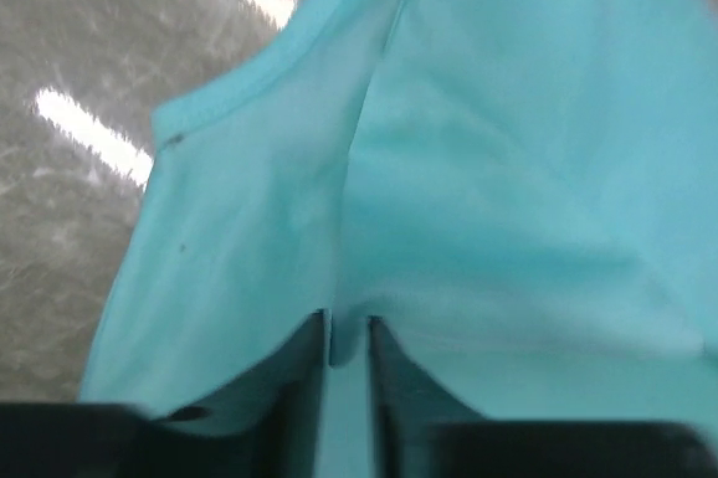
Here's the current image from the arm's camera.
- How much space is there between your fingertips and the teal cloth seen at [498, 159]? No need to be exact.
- 11cm
